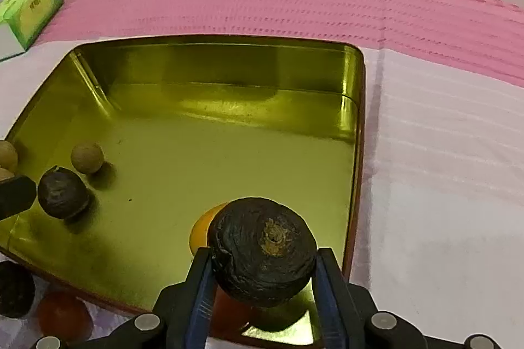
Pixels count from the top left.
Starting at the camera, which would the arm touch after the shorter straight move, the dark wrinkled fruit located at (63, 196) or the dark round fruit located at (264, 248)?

the dark round fruit

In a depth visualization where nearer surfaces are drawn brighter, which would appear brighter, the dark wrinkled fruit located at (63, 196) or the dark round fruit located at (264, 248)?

the dark round fruit

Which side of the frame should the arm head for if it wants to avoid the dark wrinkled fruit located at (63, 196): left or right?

right

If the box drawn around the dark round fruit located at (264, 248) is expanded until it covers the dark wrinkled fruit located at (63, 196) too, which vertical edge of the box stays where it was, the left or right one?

right

